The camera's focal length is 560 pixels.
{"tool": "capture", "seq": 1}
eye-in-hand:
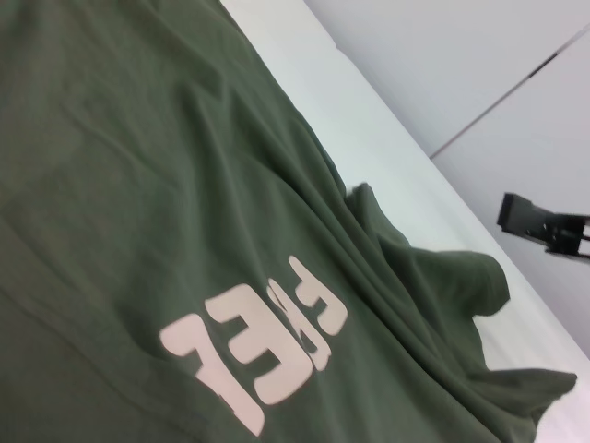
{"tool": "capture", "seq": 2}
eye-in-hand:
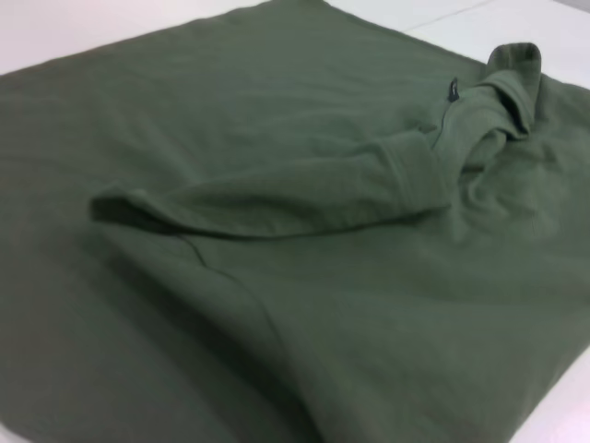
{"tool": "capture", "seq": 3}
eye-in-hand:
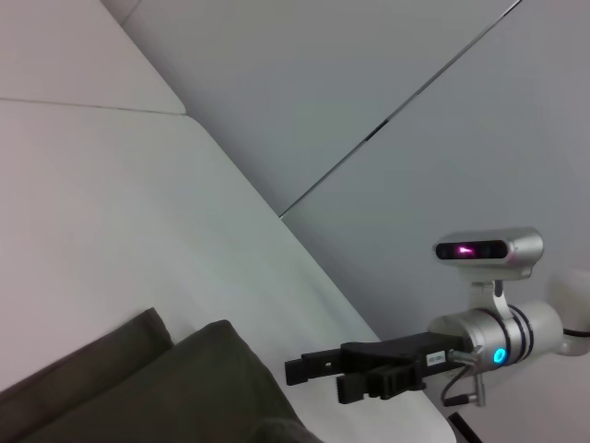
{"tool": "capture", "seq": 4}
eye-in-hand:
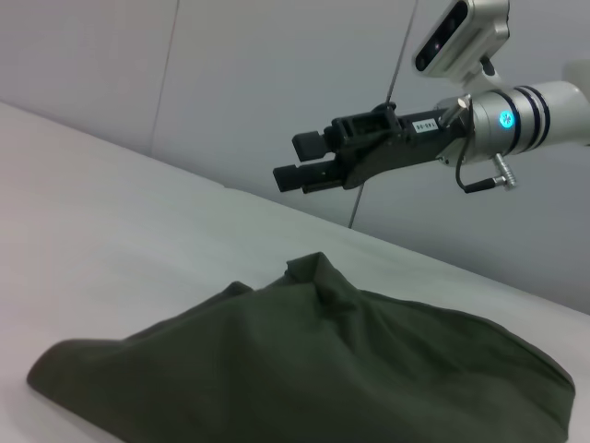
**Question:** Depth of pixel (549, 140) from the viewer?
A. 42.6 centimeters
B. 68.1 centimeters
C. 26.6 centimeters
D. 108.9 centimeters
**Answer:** A

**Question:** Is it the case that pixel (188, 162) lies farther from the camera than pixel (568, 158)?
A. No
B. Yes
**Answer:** B

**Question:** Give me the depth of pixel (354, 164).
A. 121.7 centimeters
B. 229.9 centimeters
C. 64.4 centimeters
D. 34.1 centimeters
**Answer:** D

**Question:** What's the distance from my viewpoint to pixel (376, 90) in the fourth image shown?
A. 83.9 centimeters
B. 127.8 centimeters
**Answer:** A

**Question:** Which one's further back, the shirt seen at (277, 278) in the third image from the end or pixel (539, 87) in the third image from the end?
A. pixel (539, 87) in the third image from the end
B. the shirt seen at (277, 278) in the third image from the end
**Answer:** A

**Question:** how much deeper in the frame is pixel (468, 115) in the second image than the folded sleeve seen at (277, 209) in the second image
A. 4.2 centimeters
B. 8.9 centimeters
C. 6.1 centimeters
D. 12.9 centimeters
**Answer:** B

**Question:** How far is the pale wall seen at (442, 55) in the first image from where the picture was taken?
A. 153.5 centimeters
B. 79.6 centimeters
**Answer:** B

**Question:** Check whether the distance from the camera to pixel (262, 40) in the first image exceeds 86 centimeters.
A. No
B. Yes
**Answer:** A

